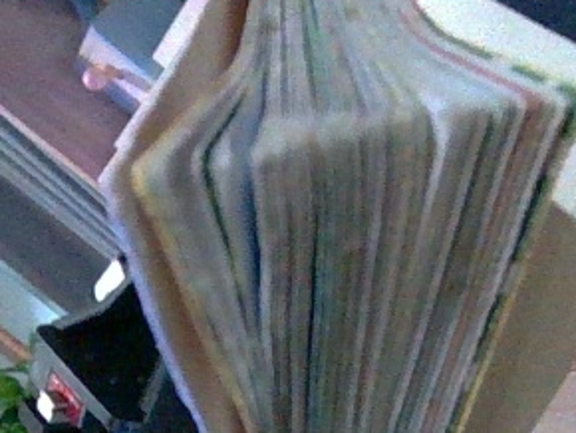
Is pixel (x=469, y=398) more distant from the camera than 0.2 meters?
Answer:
no
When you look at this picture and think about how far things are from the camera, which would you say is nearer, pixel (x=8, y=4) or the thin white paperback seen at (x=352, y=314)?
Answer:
the thin white paperback seen at (x=352, y=314)
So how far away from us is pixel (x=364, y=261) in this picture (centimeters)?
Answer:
6.0 centimeters
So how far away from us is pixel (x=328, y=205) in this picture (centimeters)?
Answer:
5.8 centimeters
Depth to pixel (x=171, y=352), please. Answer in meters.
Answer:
0.063 meters
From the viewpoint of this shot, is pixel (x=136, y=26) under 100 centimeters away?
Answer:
yes
